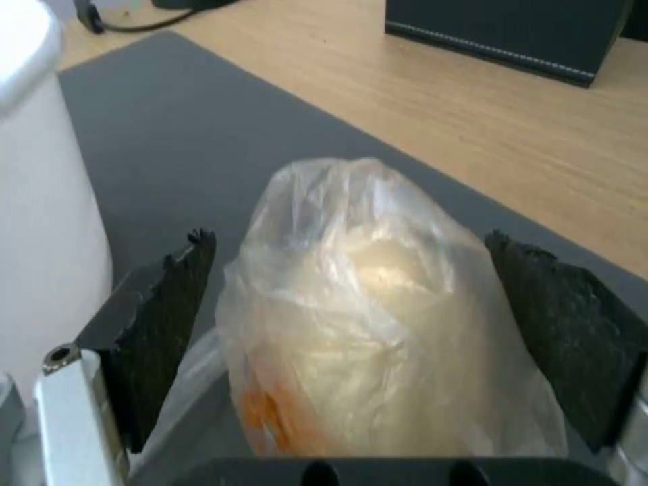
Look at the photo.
Give the depth of the surface at [115, 366] relative to the camera.
It's 7.4 cm away.

Tell me the distance between the camera and the surface at [297, 29].
38.2 cm.

Check whether the surface at [26, 236] lies at a greater depth than the surface at [545, 46]. True or false?
false

depth from camera for the surface at [161, 183]
Close to 23.2 cm.

